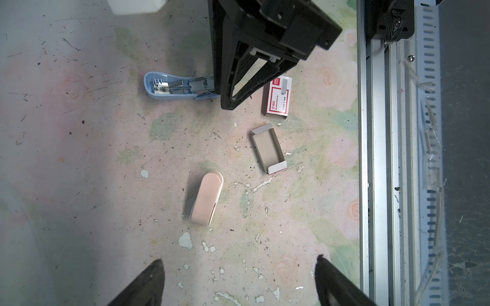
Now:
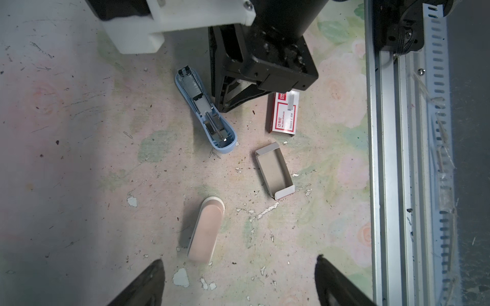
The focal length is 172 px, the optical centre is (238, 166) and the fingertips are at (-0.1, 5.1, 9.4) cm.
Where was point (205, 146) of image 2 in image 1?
[207, 127]
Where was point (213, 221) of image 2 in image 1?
[212, 188]
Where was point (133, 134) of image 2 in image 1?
[145, 116]
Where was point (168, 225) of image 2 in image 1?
[175, 194]
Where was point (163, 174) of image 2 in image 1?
[170, 150]
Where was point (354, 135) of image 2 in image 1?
[345, 117]
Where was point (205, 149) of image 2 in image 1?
[207, 129]
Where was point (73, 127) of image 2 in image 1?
[95, 109]
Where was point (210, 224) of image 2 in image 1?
[210, 191]
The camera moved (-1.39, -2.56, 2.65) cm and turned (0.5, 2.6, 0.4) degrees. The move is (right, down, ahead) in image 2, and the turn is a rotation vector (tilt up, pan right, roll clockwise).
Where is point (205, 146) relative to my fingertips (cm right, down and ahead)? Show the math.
Match in image 1: (207, 127)
Lens distortion: small, but non-square pixels can throw off triangulation
Depth ≈ 21.0 cm
Right of the camera ≈ -4.0 cm
Down from the camera ≈ -2.2 cm
From the fingertips = (right, down, depth) − fingertips = (-4.0, -2.2, 21.0) − (-0.1, 5.1, 9.4) = (-3.9, -7.3, 11.6) cm
Is that point where the fingertips would close? no
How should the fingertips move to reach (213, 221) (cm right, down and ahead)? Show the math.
Match in image 1: (212, 188)
Lens distortion: small
Corrected for the turn = (212, 188) rotated by (-0.5, -2.6, -0.4) degrees = (204, 190)
Disparity in y = 190 − 221 = -31 px
Pixels from centre = 190 − 166 = 24 px
Depth = (focal length × move down − pixels from centre × move ahead) / disparity = (172 × (-2.56) − 24 × 2.65) / (-31) = (-440.32 − 63.6) / (-31) = -503.92 / (-31) = 16.3 cm
Right of the camera ≈ -2.4 cm
Down from the camera ≈ 4.8 cm
From the fingertips = (right, down, depth) − fingertips = (-2.4, 4.8, 16.3) − (-0.1, 5.1, 9.4) = (-2.3, -0.3, 6.9) cm
Is that point where the fingertips would close? no
